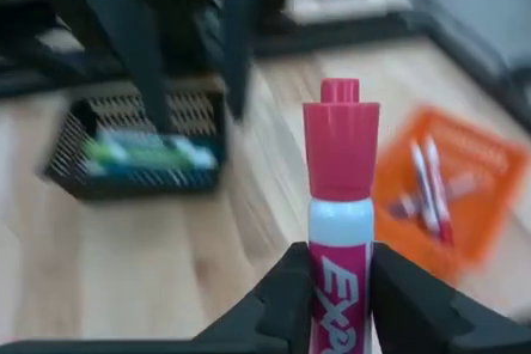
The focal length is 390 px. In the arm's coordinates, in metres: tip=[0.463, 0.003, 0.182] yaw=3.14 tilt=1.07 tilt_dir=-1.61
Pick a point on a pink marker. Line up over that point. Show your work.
Pink marker: pixel (340, 230)
Going straight down, the gripper lands at: (341, 256)
Gap right in the image ~ -0.004 m
Gap up in the image ~ -0.004 m
Image right, in the arm's axes = (cos(yaw), sin(yaw)) = (cos(3.14), sin(3.14)) = (-1.000, 0.002)
Image up, in the arm's axes = (-sin(yaw), cos(yaw)) = (-0.002, -1.000)
Move = gap right * image right + gap up * image up = -0.004 * (-1.000, 0.002) + (-0.004) * (-0.002, -1.000) = (0.004, 0.004) m
Goal = tip + move = (0.463, 0.003) + (0.004, 0.004) = (0.467, 0.007) m
Length of the move = sqrt(0.004**2 + 0.004**2) = 0.006 m
Lined up to begin with (within 0.02 m)? 0.006 < 0.02, so yes
